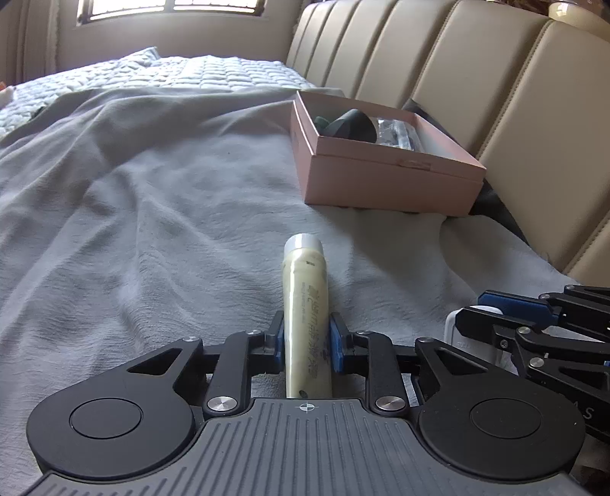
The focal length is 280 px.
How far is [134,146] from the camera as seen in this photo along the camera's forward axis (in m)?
0.260

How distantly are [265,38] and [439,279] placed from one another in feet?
6.935

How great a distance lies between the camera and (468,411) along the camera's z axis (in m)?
0.052

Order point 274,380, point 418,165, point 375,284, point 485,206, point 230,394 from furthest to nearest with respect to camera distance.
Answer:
1. point 485,206
2. point 418,165
3. point 375,284
4. point 274,380
5. point 230,394

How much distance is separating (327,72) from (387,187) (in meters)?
0.639

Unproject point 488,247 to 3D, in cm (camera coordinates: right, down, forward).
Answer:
(19.6, -0.4, 26.1)

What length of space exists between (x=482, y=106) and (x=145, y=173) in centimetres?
40.8

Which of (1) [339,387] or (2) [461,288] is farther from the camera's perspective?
(2) [461,288]

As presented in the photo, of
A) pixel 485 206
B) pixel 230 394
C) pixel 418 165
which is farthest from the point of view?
pixel 485 206

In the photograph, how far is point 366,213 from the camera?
0.271 meters

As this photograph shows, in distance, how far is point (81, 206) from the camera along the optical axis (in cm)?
18.9

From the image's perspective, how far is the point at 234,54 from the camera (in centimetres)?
164.5

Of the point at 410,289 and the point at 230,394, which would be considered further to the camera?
the point at 410,289

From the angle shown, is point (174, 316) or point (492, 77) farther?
point (492, 77)

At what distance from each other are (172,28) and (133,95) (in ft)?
5.705

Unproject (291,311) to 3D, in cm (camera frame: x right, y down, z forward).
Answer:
(-0.6, 2.7, 12.6)

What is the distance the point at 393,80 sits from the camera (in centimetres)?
45.6

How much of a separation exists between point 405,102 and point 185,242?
1.439ft

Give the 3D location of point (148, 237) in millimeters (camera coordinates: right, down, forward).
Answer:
(-105, -9, 170)

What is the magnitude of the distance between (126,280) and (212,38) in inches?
82.68

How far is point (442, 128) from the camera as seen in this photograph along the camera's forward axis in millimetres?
363

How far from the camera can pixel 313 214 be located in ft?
0.820

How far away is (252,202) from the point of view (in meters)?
0.244
